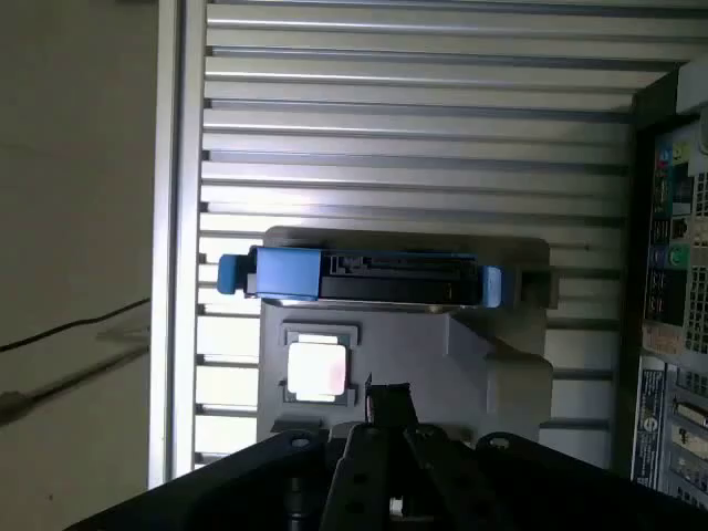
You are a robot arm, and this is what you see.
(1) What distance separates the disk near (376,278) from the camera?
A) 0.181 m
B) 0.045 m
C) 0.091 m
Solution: A
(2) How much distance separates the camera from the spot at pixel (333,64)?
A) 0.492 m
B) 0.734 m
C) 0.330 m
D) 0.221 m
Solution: C
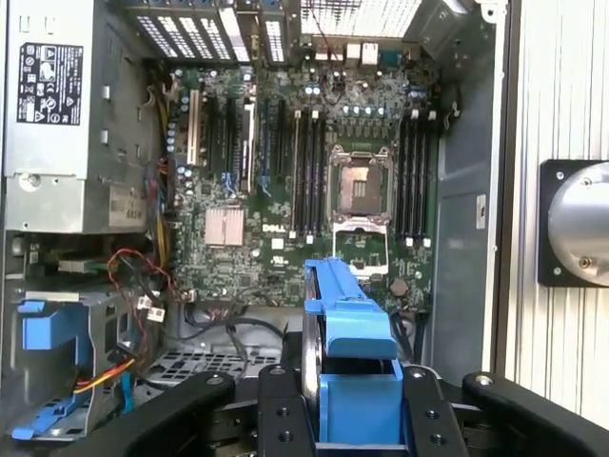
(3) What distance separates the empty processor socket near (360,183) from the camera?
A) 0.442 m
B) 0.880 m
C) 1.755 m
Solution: A
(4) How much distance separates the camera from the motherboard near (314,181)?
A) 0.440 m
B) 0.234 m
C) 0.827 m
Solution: A
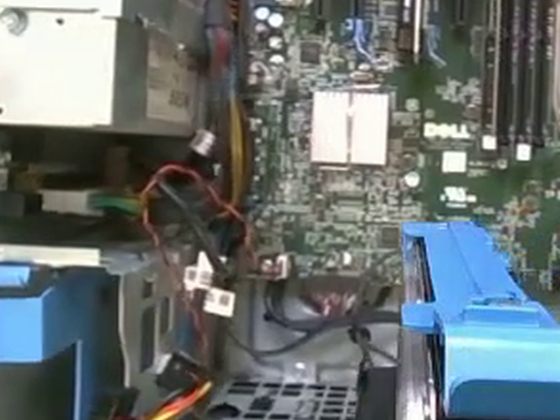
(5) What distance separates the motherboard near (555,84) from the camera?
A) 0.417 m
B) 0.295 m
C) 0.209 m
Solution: A
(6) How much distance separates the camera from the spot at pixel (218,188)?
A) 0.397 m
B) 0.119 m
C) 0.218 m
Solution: A
